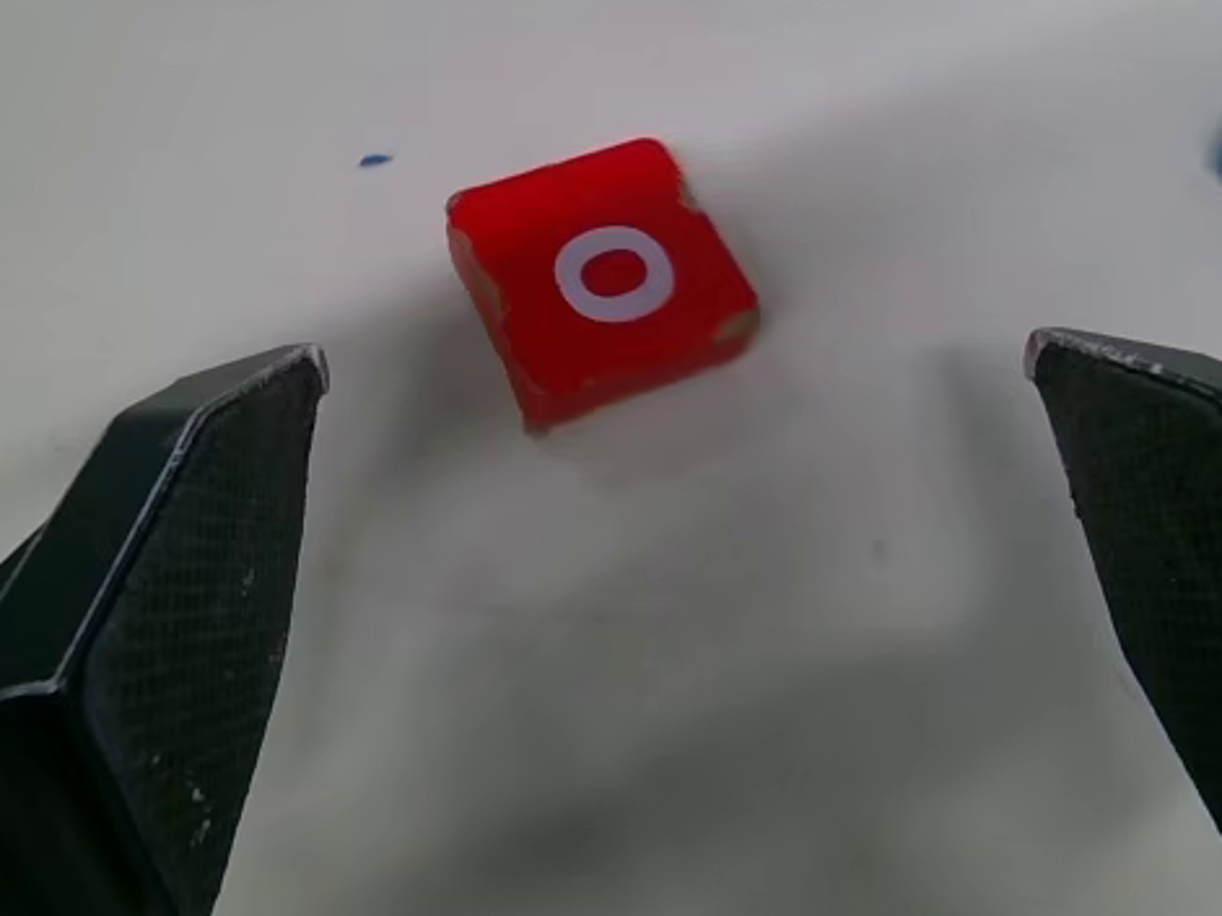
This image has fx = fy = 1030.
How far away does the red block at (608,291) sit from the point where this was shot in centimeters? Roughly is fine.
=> 12 cm
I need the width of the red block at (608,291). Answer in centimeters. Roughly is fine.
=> 3 cm
